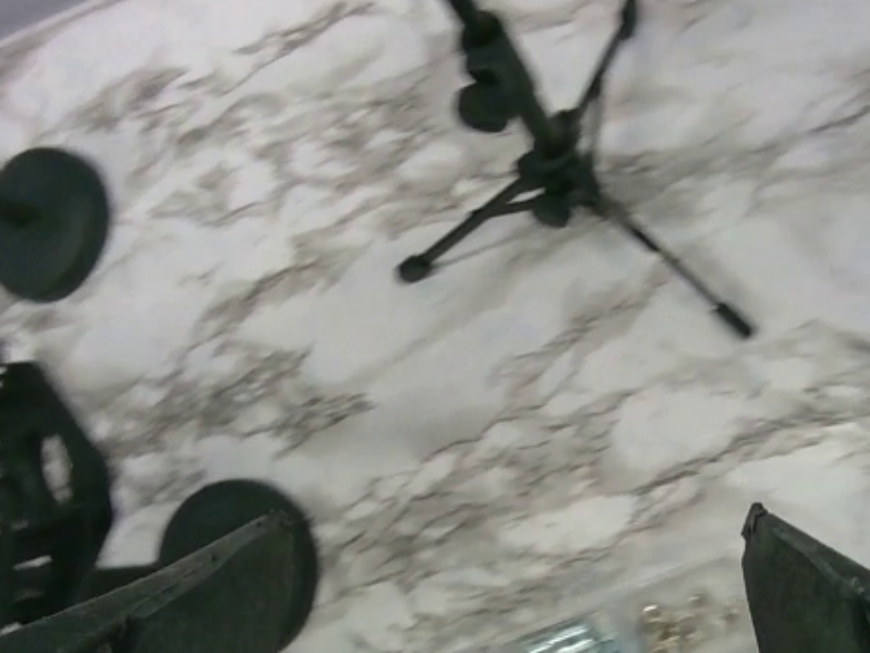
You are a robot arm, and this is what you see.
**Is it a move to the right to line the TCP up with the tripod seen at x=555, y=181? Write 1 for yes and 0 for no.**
1

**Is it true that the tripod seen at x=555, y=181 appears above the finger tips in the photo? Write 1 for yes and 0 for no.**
1.

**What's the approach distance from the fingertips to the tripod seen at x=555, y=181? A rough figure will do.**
24 centimeters.

